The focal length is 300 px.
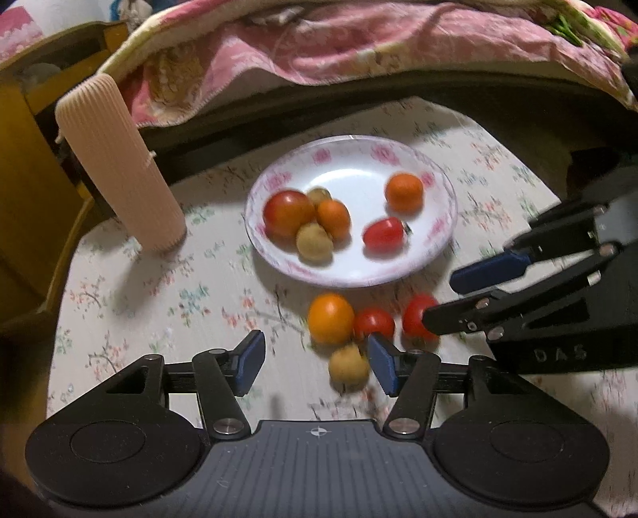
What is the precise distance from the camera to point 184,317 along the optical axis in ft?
0.764

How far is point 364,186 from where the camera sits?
0.283 meters

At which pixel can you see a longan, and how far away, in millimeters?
[348,369], 176 millimeters

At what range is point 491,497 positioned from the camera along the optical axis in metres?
0.035

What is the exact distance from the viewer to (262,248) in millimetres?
226

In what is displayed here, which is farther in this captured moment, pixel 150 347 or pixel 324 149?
pixel 324 149

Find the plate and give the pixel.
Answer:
[413, 254]

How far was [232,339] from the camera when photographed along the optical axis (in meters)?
0.217

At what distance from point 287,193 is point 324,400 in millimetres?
159

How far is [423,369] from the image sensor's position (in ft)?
0.295

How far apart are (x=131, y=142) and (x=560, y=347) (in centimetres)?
28.5

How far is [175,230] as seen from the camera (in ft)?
0.896

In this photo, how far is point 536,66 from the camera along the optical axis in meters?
0.299

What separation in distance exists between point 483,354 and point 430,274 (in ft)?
0.250

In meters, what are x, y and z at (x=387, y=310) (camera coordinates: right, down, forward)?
(0.051, 0.031, 0.216)

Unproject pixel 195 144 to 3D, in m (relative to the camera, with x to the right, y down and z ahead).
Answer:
(-0.139, -0.142, 0.299)

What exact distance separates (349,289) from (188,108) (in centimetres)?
24.3

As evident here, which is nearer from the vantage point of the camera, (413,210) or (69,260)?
(413,210)
